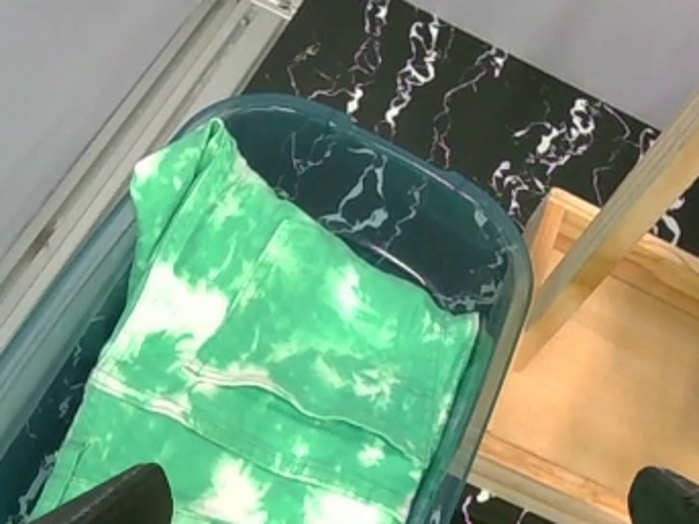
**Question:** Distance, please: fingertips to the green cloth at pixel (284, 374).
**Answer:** I estimate 349 mm.

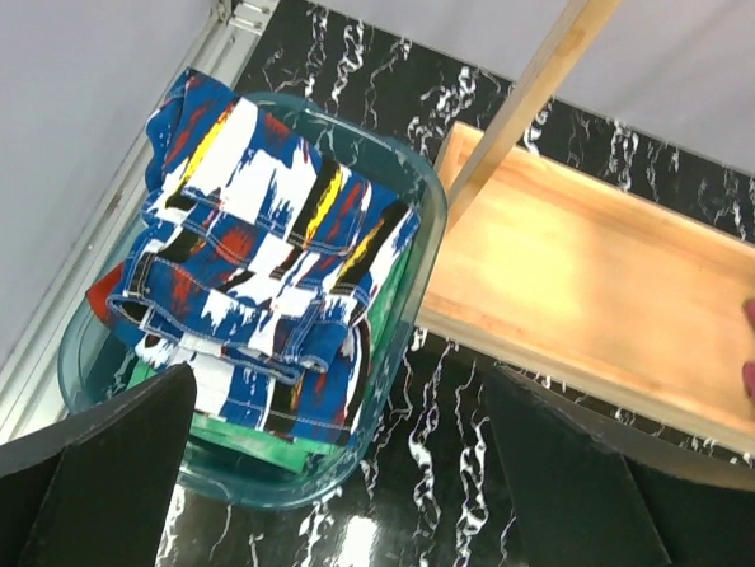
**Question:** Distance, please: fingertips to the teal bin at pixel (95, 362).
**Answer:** I estimate 368 mm.

